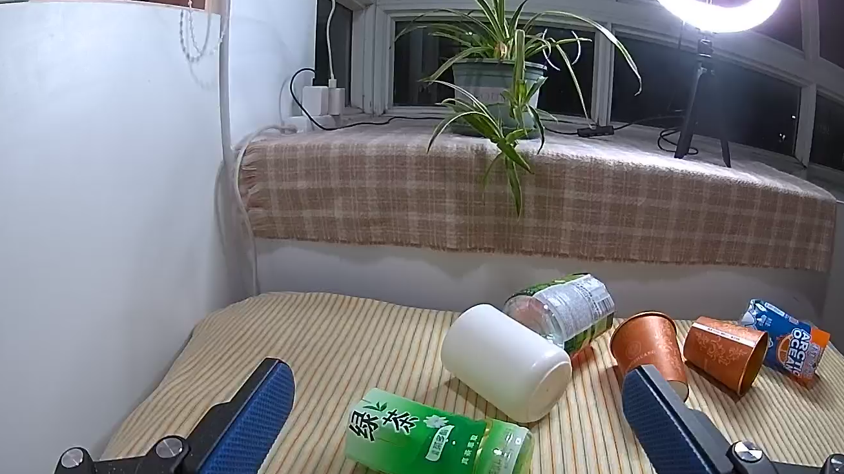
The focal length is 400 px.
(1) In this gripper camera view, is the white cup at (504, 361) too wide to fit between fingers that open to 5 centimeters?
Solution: yes
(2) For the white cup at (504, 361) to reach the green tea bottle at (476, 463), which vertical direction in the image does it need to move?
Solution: down
